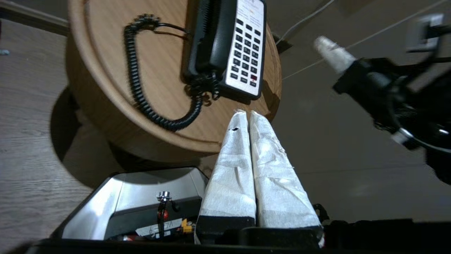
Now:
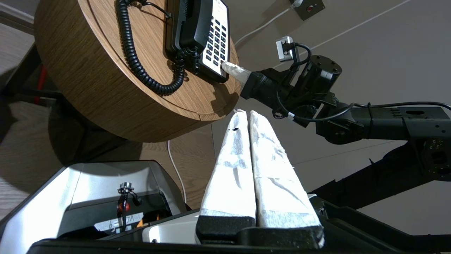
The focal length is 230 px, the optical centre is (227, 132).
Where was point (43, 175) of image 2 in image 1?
[102, 173]
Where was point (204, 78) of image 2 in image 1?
[232, 97]
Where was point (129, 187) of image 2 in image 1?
[166, 196]
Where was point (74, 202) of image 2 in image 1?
[118, 209]
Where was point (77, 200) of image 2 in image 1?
[120, 208]
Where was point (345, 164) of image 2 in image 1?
[422, 177]
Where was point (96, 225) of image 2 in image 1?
[137, 230]
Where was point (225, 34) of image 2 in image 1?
[259, 40]
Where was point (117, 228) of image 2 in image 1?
[157, 233]
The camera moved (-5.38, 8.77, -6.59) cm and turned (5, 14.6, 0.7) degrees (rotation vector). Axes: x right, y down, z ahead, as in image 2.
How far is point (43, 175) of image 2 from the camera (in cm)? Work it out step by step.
Match in image 1: (102, 173)
Lens distortion: small
Corrected for the turn = (102, 173) rotated by (-5, -14.6, -0.7) degrees = (8, 207)
Disparity in x = 8 − 43 = -35 px
Pixels from centre = 8 − 227 = -219 px
Depth = (focal length × move right − pixels from centre × move ahead) / disparity = (230 × (-5.38) − (-219) × (-6.59)) / (-35) = (-1237.4 − 1443.21) / (-35) = -2680.61 / (-35) = 76.6 cm
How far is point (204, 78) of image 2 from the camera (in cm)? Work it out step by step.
Match in image 1: (232, 97)
Lens distortion: small
Corrected for the turn = (232, 97) rotated by (-5, -14.6, -0.7) degrees = (172, 117)
Disparity in y = 117 − 78 = 39 px
Pixels from centre = 117 − 132 = -15 px
Depth = (focal length × move down − pixels from centre × move ahead) / disparity = (230 × 8.77 − (-15) × (-6.59)) / 39 = (2017.1 − 98.85) / 39 = 1918.25 / 39 = 49.2 cm
